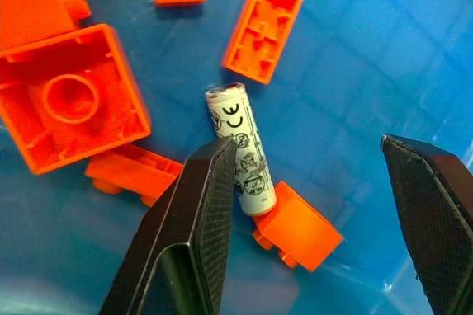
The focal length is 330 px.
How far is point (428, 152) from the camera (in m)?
0.081
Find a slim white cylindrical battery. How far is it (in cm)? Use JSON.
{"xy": [228, 103], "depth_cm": 11.4}
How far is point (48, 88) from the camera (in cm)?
8.8
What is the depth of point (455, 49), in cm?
16.0
